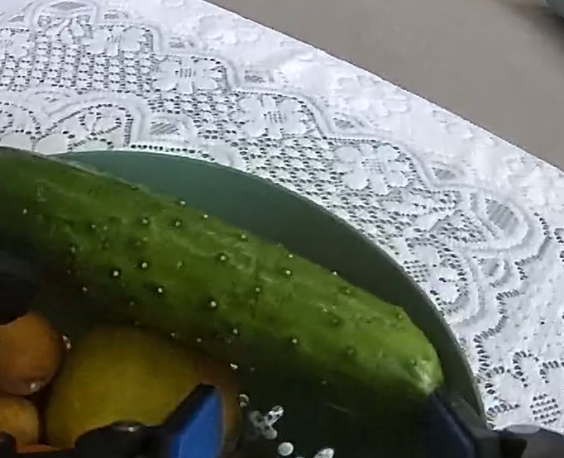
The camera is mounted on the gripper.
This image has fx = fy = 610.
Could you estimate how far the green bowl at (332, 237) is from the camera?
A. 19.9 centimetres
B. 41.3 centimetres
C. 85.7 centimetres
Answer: A. 19.9 centimetres
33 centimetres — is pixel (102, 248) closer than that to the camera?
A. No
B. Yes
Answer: B. Yes
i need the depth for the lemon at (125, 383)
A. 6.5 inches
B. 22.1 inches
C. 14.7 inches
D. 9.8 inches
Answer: A. 6.5 inches
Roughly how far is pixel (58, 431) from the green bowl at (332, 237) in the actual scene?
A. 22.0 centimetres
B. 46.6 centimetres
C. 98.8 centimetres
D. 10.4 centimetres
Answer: D. 10.4 centimetres
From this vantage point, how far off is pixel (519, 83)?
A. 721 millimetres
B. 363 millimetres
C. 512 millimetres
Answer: C. 512 millimetres
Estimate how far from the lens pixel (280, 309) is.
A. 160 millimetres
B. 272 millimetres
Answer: A. 160 millimetres
